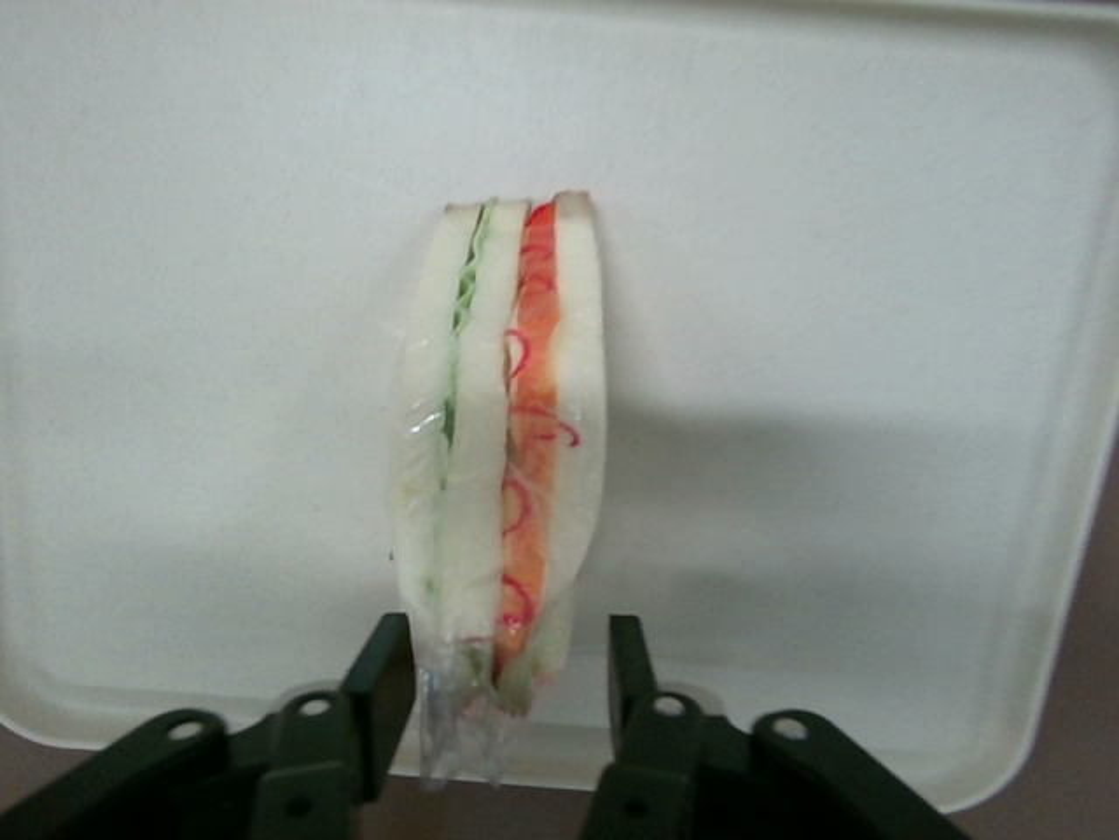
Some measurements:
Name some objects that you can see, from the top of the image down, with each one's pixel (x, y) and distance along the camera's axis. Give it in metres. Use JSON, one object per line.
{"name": "white plastic tray", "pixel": [862, 263], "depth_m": 0.213}
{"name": "wrapped sandwich", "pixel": [499, 445], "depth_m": 0.153}

